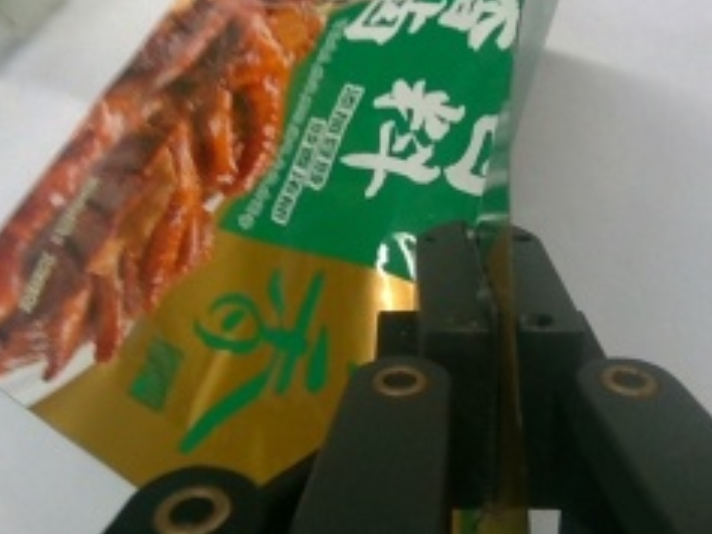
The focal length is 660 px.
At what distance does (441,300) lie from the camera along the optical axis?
87 millimetres

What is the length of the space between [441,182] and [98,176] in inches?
4.47

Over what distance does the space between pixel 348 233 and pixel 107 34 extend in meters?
0.142

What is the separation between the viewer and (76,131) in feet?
0.759

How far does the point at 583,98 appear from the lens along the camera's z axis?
17.8cm

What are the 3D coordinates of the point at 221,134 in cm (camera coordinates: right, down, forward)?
(-4.1, -4.2, 20.8)

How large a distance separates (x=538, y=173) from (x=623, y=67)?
0.042 meters

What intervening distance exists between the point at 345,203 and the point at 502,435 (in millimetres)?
110

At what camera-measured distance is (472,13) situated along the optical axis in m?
0.195

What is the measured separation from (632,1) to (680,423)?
16.7 centimetres

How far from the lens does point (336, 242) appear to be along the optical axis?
17.7cm

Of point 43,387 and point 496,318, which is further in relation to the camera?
point 43,387

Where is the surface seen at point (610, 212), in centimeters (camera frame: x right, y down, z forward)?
(6.5, -1.4, 16.2)

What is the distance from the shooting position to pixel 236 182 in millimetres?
198

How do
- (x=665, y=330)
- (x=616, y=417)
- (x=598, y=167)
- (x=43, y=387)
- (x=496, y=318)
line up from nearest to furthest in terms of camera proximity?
(x=616, y=417), (x=496, y=318), (x=665, y=330), (x=598, y=167), (x=43, y=387)

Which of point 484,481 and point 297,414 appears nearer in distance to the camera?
point 484,481

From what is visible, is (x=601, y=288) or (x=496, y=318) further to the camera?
(x=601, y=288)

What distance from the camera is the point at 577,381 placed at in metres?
0.070

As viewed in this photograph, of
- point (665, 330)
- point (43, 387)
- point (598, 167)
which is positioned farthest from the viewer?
point (43, 387)

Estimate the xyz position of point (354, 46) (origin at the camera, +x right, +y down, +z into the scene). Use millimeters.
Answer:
(0, -70, 205)

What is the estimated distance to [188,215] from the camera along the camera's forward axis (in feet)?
0.651

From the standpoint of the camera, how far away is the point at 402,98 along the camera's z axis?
0.189m

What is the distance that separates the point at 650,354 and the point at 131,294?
5.53 inches
